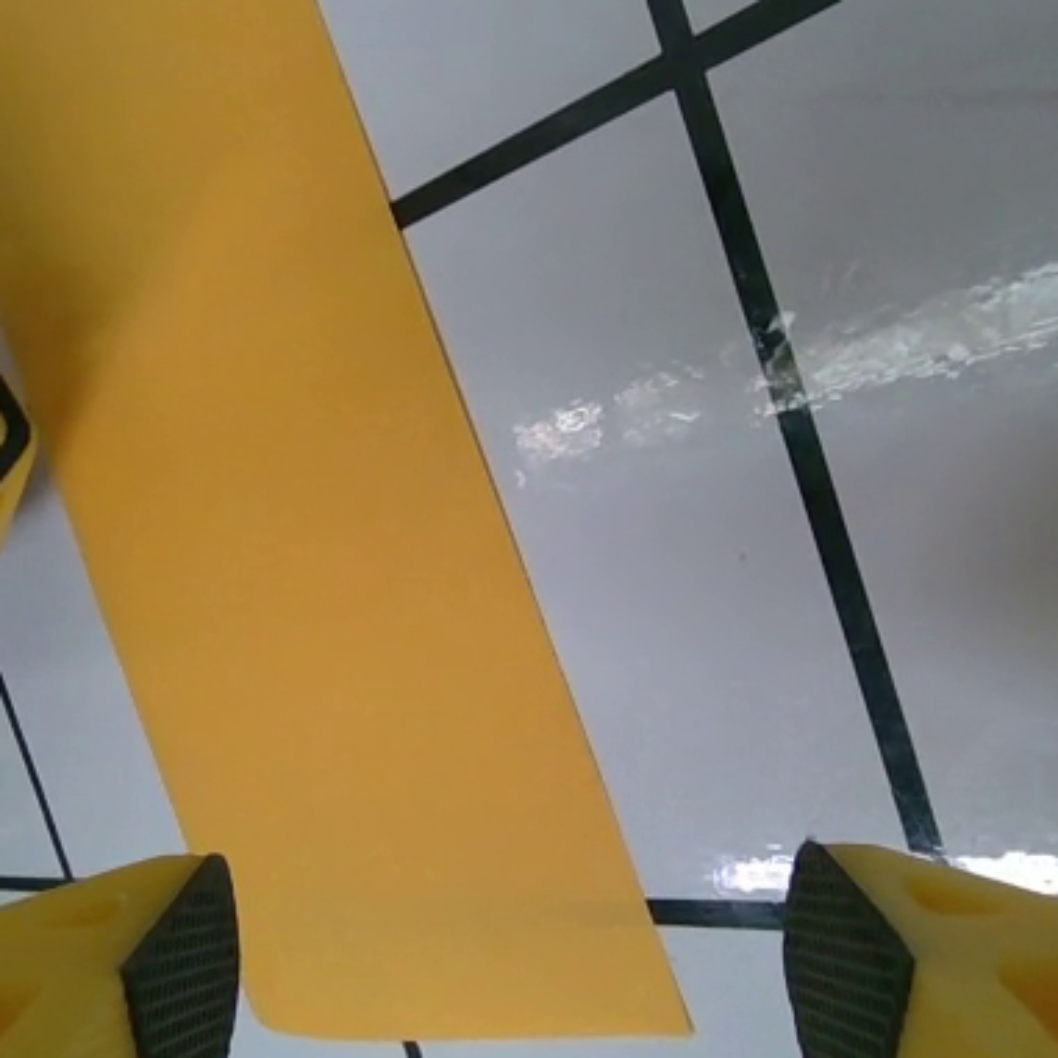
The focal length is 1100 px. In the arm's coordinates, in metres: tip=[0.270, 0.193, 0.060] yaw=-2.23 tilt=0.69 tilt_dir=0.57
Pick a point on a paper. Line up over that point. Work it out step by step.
Paper: at (295, 545)
Where the gripper would land: (766, 702)
Error right in the image ≈ -0.079 m
Error up in the image ≈ 0.007 m
Image right, in the arm's axes = (cos(yaw), sin(yaw)) = (cos(-2.23), sin(-2.23)) = (-0.612, -0.790)
Image up, in the arm's axes = (-sin(yaw), cos(yaw)) = (0.790, -0.612)
Move = error right · image right + error up · image up = -0.079 · (-0.612, -0.790) + 0.007 · (0.790, -0.612) = (0.054, 0.058) m
New position = tip + move = (0.270, 0.193) + (0.054, 0.058) = (0.324, 0.251) m
Distance to move = √(0.054² + 0.058²) = 0.079 m
Lined up before the move (within 0.02 m)? 0.079 ≥ 0.02, so no
